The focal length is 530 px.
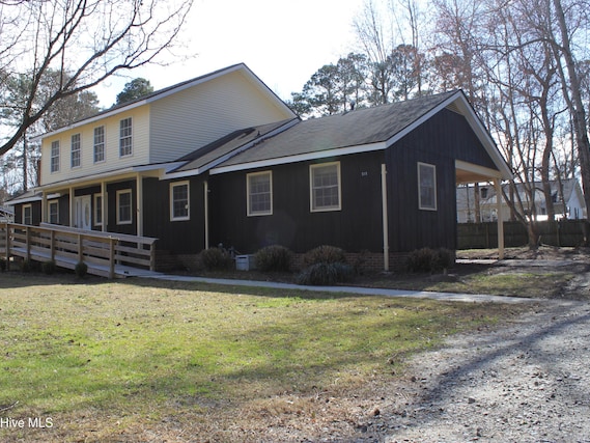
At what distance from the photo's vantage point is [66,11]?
910 cm

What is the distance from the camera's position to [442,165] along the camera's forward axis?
16.0 metres

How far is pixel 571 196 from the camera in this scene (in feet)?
174

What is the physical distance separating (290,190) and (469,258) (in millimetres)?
7758

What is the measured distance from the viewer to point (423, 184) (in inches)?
597

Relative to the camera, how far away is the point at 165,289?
37.2 feet

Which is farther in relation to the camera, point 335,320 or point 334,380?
point 335,320

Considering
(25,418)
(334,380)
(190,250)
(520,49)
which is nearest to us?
(25,418)

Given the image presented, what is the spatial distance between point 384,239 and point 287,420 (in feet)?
32.5

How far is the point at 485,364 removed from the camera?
4860 mm

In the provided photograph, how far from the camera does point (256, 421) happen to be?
3.57 m

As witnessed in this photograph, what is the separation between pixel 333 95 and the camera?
4022 cm

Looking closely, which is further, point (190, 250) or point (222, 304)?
point (190, 250)

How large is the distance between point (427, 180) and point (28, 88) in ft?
34.9

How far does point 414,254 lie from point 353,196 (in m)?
2.17

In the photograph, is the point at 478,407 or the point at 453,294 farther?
the point at 453,294

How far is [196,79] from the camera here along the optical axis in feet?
65.0

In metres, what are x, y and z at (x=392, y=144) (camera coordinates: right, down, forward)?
(2.51, -1.98, 13.56)

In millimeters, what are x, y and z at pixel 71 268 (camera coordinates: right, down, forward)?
(-6755, 1407, 15776)

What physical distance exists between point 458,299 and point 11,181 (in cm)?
5157

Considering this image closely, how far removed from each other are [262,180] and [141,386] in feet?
39.3

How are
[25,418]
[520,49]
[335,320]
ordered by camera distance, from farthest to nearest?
[520,49] > [335,320] > [25,418]

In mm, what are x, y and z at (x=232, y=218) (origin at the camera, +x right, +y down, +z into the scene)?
(-1975, -99, 16639)
